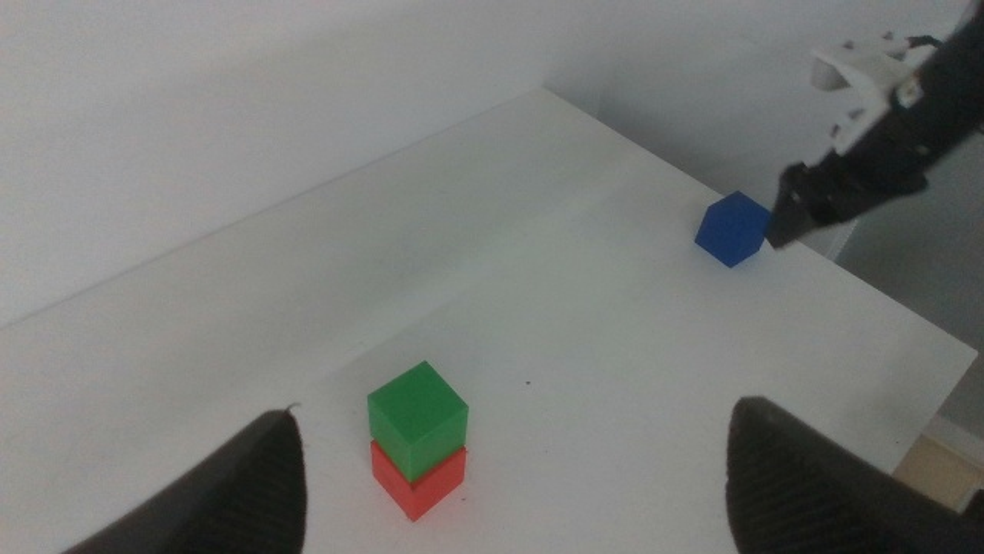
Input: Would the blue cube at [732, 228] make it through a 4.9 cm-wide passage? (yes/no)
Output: No
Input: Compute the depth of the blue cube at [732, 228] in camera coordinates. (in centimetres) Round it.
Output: Looks like 71 cm.
